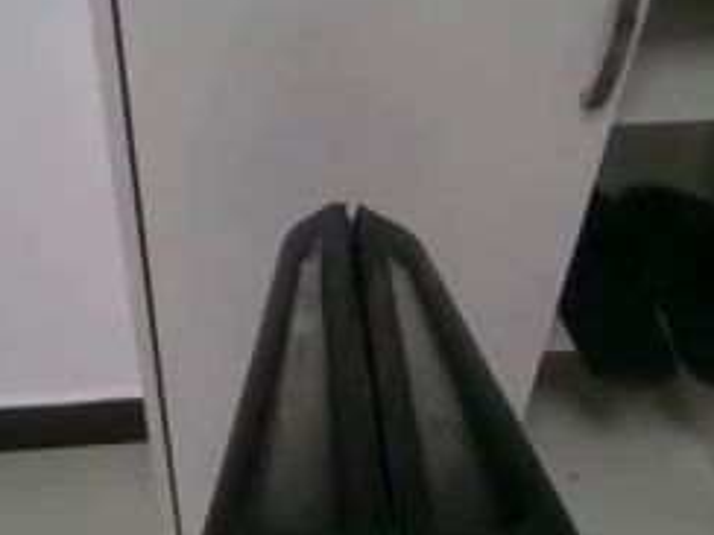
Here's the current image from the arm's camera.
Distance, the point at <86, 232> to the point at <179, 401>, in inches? 12.8 in.
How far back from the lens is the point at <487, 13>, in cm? 42.4 cm.
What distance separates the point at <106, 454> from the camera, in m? 1.023 m.
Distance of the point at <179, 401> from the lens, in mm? 561 mm.
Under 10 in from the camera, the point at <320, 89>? No.
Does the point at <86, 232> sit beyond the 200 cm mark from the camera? No.
